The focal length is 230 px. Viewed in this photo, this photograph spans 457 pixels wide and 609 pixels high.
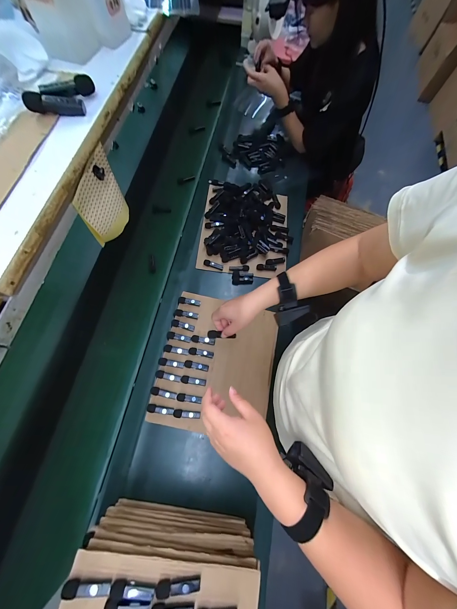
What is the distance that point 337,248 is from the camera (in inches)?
15.87

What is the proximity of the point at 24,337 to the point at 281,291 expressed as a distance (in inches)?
27.23

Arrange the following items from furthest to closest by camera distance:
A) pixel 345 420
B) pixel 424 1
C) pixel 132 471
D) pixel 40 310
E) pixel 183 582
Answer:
pixel 424 1
pixel 40 310
pixel 132 471
pixel 183 582
pixel 345 420

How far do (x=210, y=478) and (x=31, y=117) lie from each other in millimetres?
745

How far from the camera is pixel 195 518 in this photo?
1.605 ft

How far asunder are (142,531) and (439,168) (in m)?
2.767

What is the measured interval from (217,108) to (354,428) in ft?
4.389

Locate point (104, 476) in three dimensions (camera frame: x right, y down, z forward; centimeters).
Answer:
(-28.9, 40.1, 52.5)

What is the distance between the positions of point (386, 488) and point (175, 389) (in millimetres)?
474

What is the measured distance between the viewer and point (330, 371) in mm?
272

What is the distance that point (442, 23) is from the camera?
161.0 cm

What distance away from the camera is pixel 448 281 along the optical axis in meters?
0.185

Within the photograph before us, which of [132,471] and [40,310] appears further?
[40,310]

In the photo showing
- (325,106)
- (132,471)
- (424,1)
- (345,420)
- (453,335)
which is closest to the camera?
(453,335)

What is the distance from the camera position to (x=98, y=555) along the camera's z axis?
351 millimetres

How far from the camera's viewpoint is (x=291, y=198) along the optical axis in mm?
861

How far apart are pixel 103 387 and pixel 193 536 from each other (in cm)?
45.8

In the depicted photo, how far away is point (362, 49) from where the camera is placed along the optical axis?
2.049 feet

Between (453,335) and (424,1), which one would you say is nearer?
(453,335)

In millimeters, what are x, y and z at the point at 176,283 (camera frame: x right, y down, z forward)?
(-161, -66, 699)

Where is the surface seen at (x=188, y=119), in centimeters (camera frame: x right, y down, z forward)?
(-16.4, -75.6, 92.4)

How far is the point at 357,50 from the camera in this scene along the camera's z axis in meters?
0.621

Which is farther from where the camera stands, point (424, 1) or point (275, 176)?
point (424, 1)
